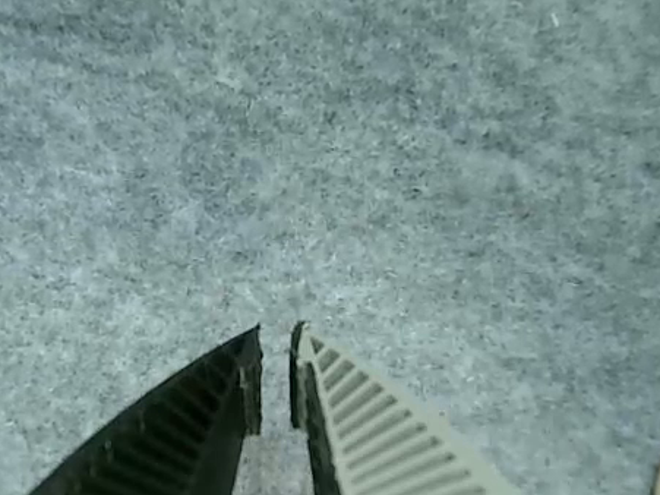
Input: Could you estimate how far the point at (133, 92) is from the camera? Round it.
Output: 14 centimeters
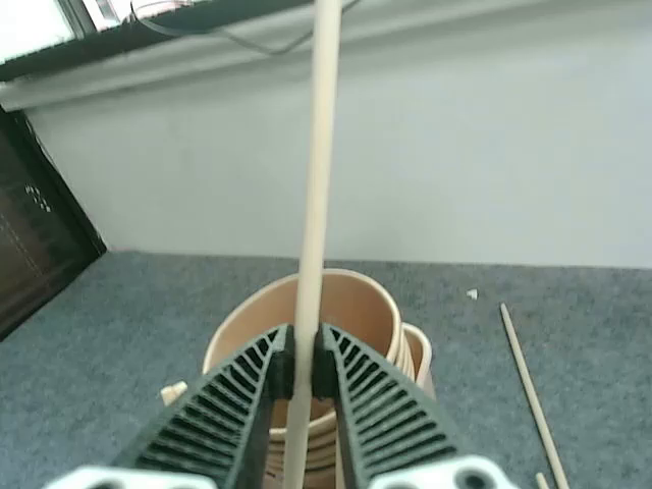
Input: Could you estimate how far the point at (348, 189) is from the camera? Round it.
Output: 47 centimeters
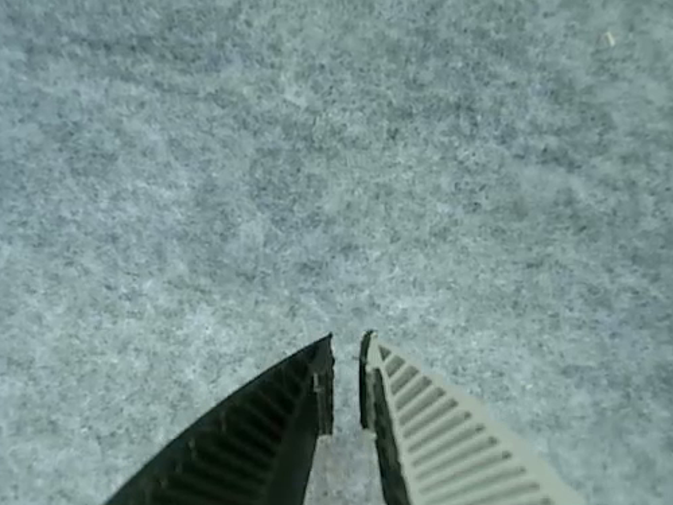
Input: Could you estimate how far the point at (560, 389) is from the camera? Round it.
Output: 14 centimeters
